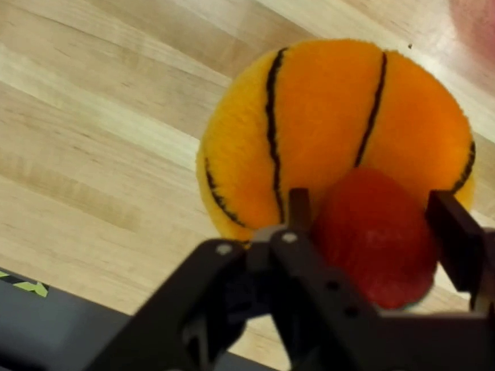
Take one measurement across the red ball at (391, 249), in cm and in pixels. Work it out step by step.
True span: about 4.8 cm
Edges: (329, 191), (431, 286)
Span in the image = sqrt((431 - 329)^2 + (286 - 191)^2) = 139 px
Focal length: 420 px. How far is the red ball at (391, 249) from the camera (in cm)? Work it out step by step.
Depth = focal length * true span / span in the image = 420 * 4.8 / 139 = 14.5 cm
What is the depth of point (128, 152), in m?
0.31
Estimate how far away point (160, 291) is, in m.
0.10
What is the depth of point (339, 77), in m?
0.18
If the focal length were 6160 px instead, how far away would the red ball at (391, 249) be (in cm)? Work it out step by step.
Depth = focal length * true span / span in the image = 6160 * 4.8 / 139 = 212.7 cm
